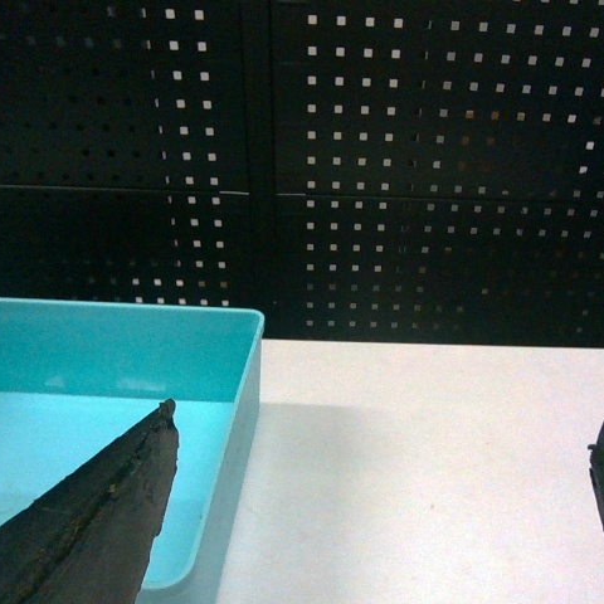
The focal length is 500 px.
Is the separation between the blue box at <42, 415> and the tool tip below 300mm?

no

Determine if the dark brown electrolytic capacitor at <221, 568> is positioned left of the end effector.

not visible

